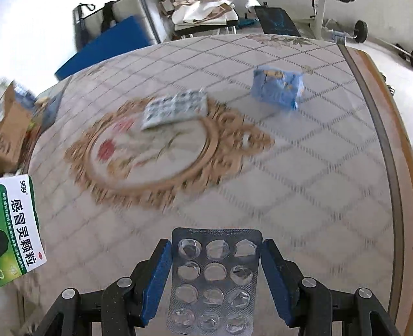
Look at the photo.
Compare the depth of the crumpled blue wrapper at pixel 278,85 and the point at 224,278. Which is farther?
the crumpled blue wrapper at pixel 278,85
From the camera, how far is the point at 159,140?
32.4 centimetres
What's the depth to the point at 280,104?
30.0 centimetres
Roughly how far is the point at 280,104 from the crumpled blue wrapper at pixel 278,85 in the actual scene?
3.2 centimetres
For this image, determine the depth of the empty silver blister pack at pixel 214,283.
11.5 centimetres
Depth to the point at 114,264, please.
25.6 centimetres
